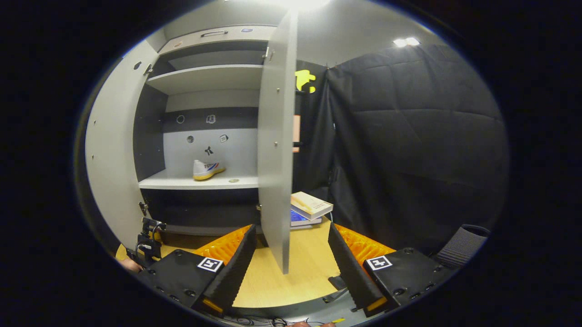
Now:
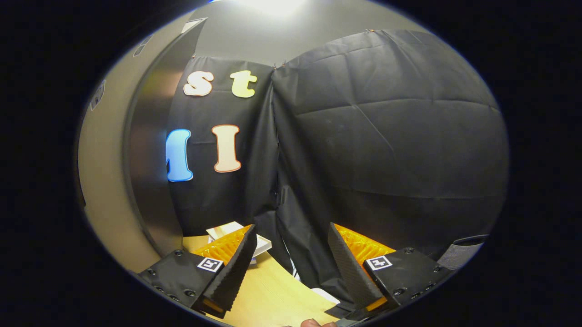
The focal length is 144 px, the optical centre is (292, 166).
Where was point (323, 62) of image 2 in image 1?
[372, 71]
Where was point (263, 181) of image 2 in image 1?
[321, 162]
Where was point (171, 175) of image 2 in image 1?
hidden
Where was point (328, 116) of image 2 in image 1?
[378, 116]
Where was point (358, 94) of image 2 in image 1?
[400, 101]
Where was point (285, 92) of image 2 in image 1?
[341, 92]
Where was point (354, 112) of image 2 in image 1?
[397, 115]
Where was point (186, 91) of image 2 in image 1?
hidden
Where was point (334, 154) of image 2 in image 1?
[381, 144]
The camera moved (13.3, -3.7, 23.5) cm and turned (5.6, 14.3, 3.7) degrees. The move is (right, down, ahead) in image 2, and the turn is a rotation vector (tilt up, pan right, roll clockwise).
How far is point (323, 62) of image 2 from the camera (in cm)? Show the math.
In image 1: (372, 71)
Lens distortion: too large to triangulate
Depth ≈ 54.7 cm
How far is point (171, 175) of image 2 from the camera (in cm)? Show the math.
In image 1: hidden, so can't triangulate
Depth ≈ 51.2 cm
